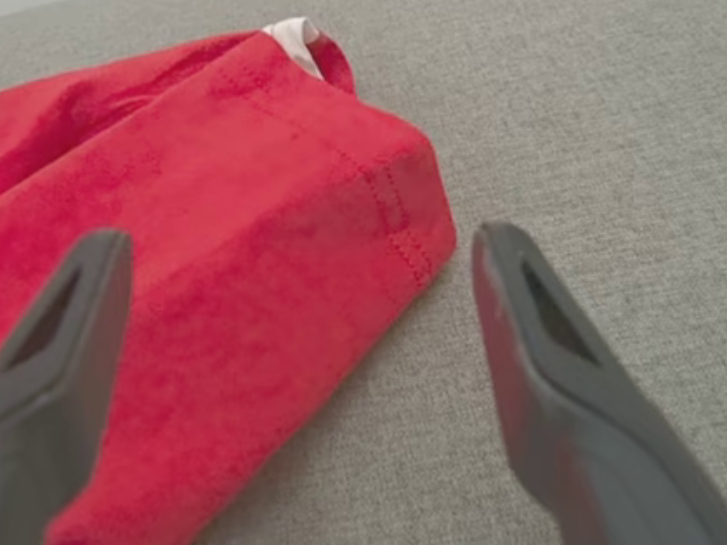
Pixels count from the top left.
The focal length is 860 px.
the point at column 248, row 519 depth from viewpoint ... 7.6 inches
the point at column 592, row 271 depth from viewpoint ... 8.6 inches
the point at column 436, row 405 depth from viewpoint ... 8.0 inches
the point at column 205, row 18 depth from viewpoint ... 14.8 inches
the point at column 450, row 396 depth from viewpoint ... 8.0 inches
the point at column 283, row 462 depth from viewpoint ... 7.9 inches
